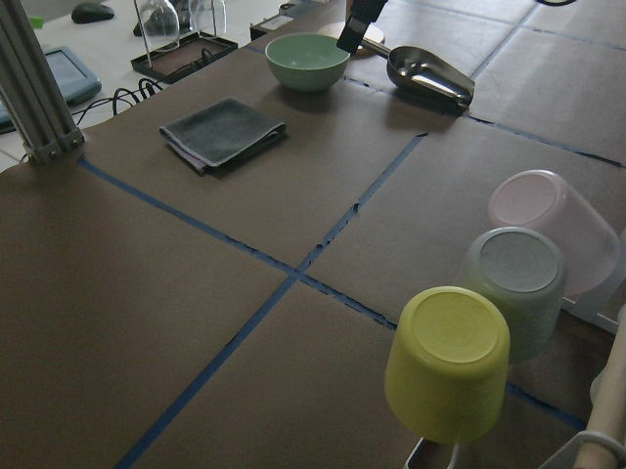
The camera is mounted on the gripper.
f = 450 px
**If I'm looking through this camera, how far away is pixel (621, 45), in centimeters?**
81.9 cm

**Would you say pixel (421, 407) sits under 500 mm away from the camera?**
yes

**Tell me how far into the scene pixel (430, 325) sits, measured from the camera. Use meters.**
0.254 m

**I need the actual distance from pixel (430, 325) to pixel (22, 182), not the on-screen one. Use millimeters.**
528 mm

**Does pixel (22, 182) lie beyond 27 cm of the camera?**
yes

